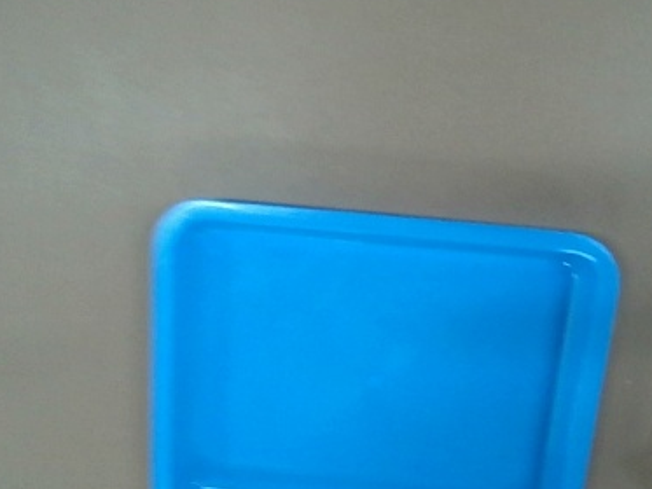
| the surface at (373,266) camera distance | 51.1 centimetres |
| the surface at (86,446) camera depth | 55.5 centimetres |
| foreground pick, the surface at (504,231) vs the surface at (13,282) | The surface at (504,231) |
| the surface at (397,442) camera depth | 52.7 centimetres |
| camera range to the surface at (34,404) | 55.4 centimetres |
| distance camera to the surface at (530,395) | 51.3 centimetres |
